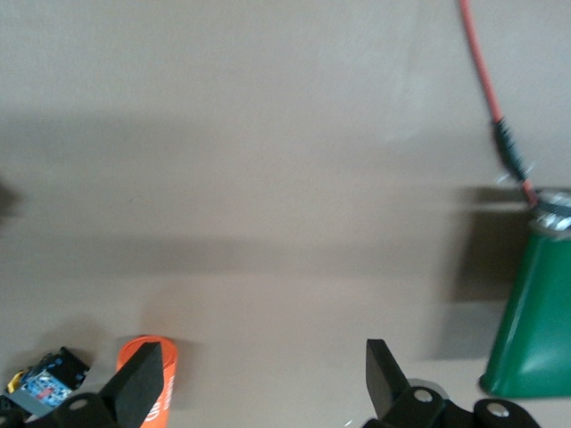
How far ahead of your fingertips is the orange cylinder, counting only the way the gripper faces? Approx. 11.7cm.
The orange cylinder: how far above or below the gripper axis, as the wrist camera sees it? The orange cylinder is 11.6cm down.
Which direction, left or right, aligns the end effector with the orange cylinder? Should be left.
